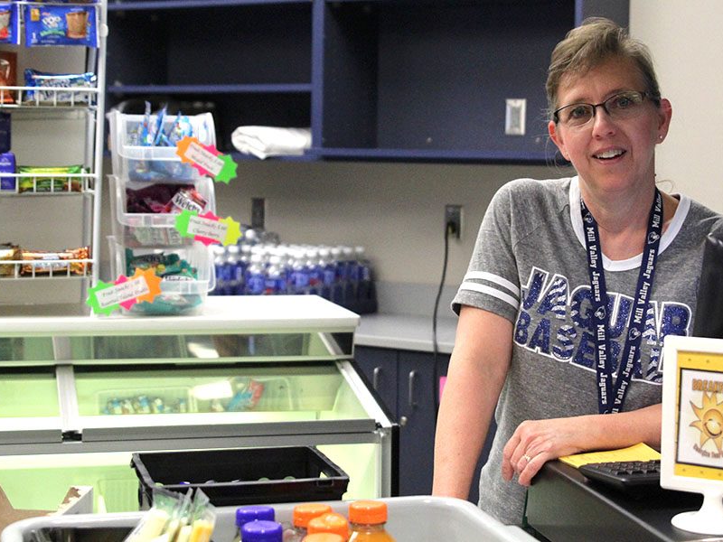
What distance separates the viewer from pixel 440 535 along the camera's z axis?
45.6 inches

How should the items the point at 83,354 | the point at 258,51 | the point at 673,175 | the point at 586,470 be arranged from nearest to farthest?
the point at 586,470
the point at 83,354
the point at 673,175
the point at 258,51

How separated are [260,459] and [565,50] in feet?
2.85

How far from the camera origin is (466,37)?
412 cm

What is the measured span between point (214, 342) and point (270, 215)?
94.4 inches

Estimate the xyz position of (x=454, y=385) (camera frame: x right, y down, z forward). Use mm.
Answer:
(162, 200, 1834)

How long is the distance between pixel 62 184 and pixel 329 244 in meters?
2.17

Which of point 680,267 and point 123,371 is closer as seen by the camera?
point 680,267

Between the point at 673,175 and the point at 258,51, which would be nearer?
the point at 673,175

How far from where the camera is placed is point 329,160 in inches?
159

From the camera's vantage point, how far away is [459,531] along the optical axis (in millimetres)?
1144

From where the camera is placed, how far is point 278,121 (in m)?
4.50

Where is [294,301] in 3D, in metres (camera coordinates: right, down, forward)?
(-0.16, 0.07, 2.51)

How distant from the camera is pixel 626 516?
3.82 feet

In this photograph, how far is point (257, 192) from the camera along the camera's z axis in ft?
15.2

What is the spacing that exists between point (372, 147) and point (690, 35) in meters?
1.36

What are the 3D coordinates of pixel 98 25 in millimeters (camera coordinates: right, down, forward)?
(-592, -552, 2354)

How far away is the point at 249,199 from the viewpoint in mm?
4638

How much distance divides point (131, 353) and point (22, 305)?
0.36 m

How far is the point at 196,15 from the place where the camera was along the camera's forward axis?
4566 mm

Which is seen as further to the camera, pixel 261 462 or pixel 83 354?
pixel 83 354

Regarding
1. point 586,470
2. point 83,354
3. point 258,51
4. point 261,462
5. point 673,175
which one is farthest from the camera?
point 258,51

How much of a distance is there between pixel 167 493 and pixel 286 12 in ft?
11.8
